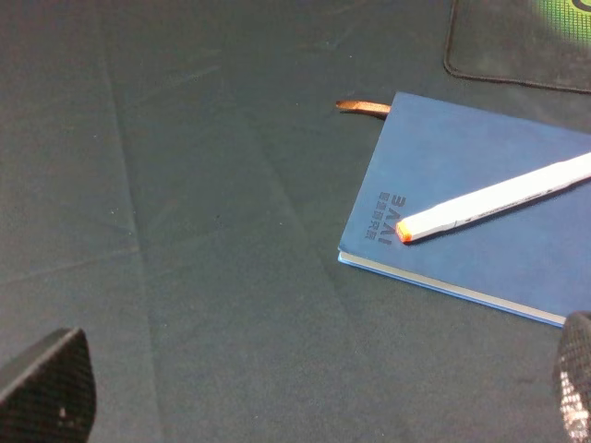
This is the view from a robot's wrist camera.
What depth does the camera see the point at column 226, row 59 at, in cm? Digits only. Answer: 50.8
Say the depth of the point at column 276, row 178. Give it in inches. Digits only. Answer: 17.0
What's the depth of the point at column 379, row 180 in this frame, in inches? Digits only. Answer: 15.9
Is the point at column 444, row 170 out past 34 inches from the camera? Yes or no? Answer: no
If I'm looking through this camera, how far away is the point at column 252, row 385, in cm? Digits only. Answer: 34.7
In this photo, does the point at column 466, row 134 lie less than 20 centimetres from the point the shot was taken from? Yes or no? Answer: no
